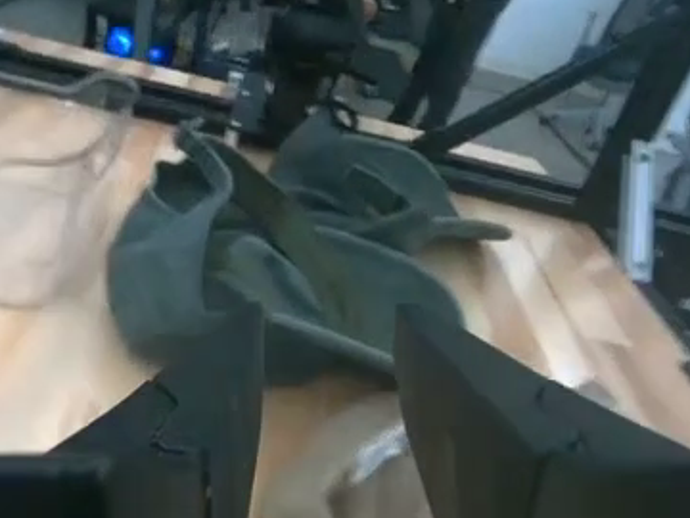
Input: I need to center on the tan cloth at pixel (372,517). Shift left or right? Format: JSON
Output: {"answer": "right"}
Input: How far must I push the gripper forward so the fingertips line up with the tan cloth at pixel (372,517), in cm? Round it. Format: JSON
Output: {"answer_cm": 12}
